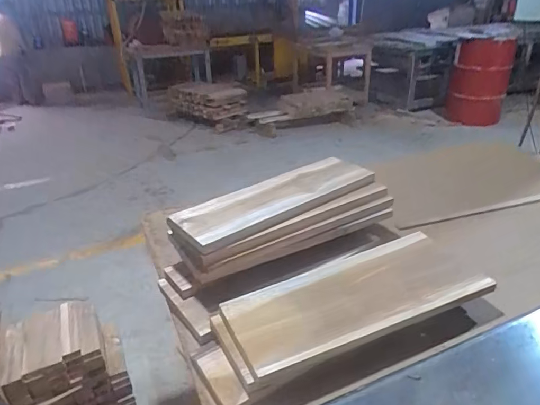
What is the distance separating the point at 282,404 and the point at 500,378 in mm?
366

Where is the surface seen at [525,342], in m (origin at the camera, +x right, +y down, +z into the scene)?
(0.463, 0.254, 0.746)

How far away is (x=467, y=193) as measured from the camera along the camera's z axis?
4.089ft

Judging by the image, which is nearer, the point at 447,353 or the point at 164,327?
the point at 447,353

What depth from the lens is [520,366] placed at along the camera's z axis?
2.316 feet

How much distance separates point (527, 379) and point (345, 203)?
1.634 ft

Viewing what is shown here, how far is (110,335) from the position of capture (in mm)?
1370

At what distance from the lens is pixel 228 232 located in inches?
33.52

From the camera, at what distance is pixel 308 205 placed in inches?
37.91

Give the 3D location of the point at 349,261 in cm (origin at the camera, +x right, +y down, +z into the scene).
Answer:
(17.6, 13.1, 91.2)

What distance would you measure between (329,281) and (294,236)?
139 mm

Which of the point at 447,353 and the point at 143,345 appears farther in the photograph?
the point at 143,345

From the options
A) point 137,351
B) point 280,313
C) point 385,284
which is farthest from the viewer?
point 137,351

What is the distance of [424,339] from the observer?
77.2 cm

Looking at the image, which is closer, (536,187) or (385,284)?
(385,284)

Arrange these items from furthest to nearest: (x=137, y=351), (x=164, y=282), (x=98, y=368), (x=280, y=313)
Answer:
1. (x=137, y=351)
2. (x=98, y=368)
3. (x=164, y=282)
4. (x=280, y=313)

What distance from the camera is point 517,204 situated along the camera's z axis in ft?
3.90

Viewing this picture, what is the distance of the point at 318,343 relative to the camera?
70.4 cm

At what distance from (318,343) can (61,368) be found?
0.84m

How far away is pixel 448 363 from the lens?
2.367 ft

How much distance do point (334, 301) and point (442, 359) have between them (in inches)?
8.41

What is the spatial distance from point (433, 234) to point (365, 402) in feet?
1.99

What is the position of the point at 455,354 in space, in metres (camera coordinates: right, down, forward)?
(0.332, 0.272, 0.739)
